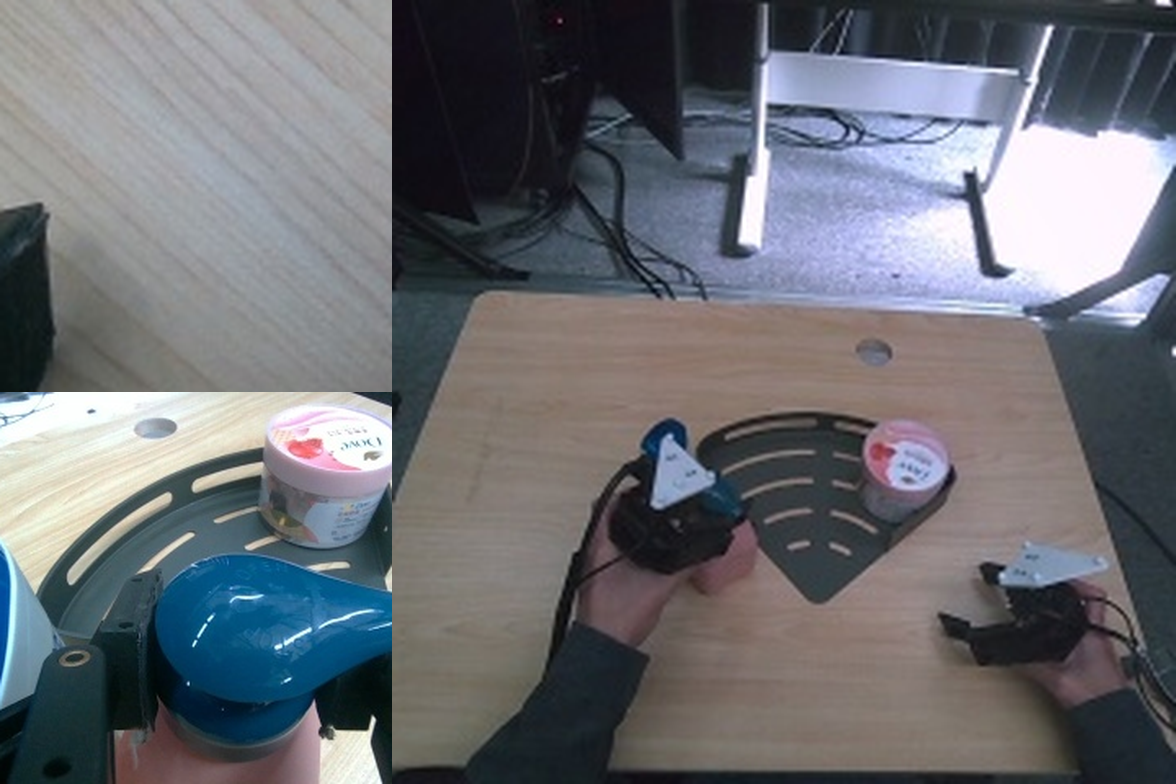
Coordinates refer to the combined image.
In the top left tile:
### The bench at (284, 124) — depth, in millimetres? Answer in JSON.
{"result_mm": 123}

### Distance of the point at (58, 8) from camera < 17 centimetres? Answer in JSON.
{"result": true}

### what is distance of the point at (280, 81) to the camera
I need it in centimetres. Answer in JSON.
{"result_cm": 12.7}

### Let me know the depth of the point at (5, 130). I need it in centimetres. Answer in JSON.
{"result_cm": 12.5}

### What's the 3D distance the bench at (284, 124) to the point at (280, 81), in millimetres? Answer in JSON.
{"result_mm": 9}

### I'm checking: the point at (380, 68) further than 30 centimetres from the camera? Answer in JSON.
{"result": false}

